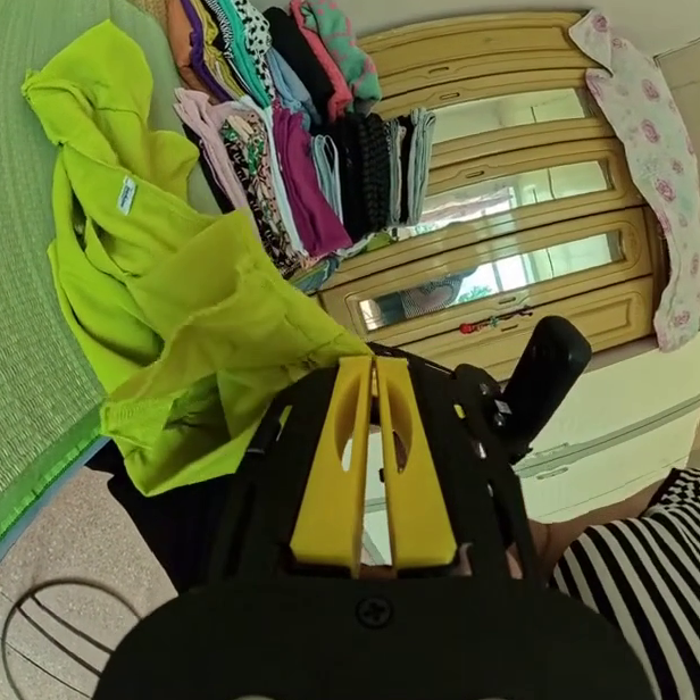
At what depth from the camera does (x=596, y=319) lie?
143.9 cm

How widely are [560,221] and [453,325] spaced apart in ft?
2.552

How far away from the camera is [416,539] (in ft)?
0.200

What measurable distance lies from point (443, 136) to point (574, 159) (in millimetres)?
665

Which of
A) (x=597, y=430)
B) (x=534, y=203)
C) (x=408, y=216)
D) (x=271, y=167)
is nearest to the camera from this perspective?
(x=271, y=167)

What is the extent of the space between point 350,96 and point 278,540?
117.9cm

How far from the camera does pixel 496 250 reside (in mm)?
1400

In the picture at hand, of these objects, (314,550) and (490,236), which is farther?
(490,236)

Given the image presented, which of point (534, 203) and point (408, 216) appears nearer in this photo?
point (408, 216)

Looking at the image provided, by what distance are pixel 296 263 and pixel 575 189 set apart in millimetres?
1487

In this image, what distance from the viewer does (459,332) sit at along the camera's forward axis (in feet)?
5.164

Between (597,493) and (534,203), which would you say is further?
(597,493)

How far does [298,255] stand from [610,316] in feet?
5.747

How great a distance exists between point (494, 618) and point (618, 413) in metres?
2.379

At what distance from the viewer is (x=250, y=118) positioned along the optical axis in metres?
0.542

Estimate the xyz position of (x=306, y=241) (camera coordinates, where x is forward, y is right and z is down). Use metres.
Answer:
(0.624, -0.090, -0.219)

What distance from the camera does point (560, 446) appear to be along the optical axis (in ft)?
5.711

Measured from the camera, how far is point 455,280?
4.882 ft

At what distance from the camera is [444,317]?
5.104ft

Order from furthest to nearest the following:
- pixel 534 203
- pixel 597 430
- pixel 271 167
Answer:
pixel 597 430 → pixel 534 203 → pixel 271 167

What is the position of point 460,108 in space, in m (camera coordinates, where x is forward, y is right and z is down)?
(1.159, 0.473, -1.108)

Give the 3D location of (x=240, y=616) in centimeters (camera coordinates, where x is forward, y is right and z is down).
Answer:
(4.3, -2.1, 4.7)

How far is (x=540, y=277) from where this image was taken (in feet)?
4.691
